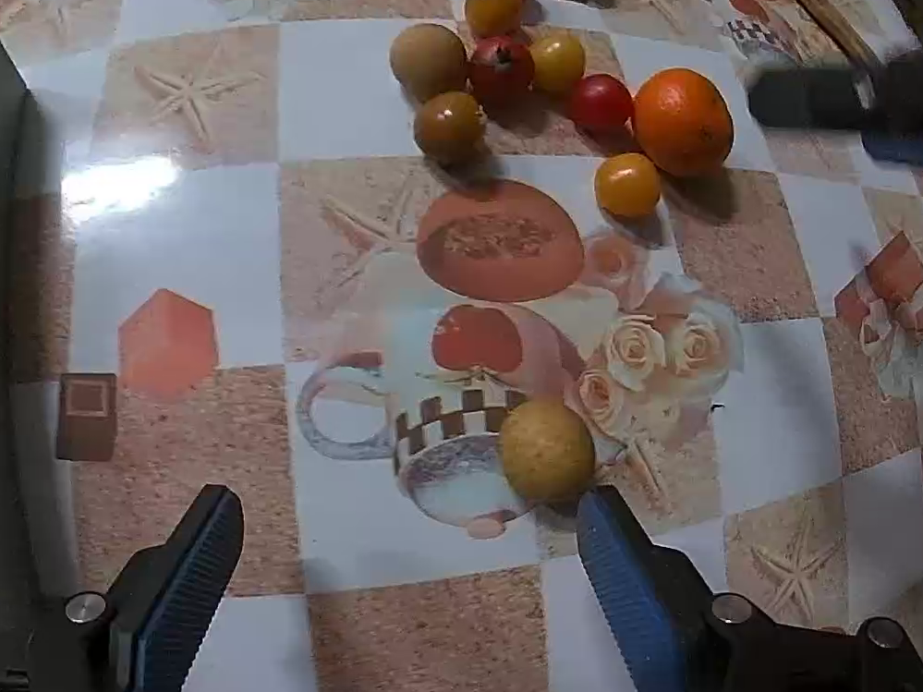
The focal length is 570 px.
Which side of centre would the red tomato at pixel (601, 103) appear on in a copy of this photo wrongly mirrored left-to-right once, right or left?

Left.

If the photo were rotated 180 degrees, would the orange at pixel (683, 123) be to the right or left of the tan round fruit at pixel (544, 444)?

Left.

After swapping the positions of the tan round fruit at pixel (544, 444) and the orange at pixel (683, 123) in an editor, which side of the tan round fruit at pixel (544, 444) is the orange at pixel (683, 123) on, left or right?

Left.

